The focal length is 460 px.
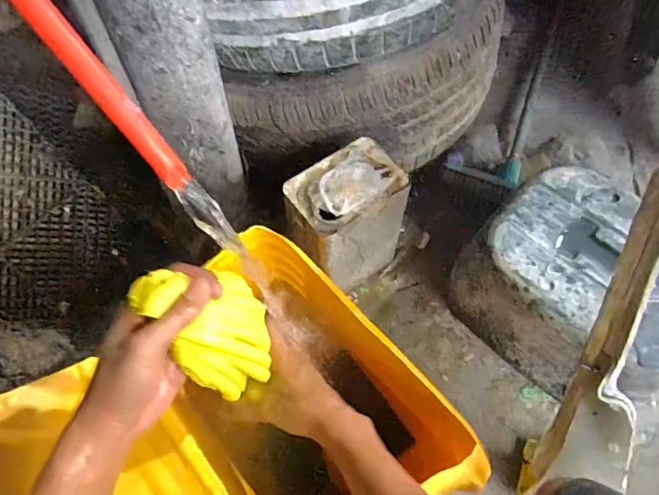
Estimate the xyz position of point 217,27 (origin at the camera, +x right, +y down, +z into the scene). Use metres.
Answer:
(-0.151, -0.297, 0.625)

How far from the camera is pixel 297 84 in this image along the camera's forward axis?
2.250 feet

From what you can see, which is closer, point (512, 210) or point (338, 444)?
point (338, 444)

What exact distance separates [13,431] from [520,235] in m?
0.628

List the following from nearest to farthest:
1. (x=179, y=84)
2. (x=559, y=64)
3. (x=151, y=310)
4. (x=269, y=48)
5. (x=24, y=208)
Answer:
(x=151, y=310) → (x=179, y=84) → (x=269, y=48) → (x=24, y=208) → (x=559, y=64)

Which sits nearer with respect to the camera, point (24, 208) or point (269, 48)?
point (269, 48)

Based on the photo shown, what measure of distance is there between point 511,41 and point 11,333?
3.894 ft

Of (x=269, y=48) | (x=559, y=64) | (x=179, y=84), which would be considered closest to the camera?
(x=179, y=84)

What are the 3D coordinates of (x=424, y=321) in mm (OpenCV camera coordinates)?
(161, 126, 788)

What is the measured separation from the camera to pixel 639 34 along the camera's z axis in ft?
2.784

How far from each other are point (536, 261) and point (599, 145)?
0.459 m

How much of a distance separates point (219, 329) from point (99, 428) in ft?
0.365

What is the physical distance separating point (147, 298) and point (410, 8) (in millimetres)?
500

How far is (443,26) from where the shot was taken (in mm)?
661

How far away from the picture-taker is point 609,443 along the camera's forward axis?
18.06 inches

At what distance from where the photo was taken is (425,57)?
0.681 m

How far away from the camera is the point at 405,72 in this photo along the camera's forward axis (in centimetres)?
68.1

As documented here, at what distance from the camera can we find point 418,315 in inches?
31.21

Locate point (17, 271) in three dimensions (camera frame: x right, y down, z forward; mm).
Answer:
(-556, 43, 826)

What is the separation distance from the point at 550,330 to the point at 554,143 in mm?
503

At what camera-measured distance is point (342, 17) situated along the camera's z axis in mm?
596

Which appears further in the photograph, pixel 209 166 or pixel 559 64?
pixel 559 64

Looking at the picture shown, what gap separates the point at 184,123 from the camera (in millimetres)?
603
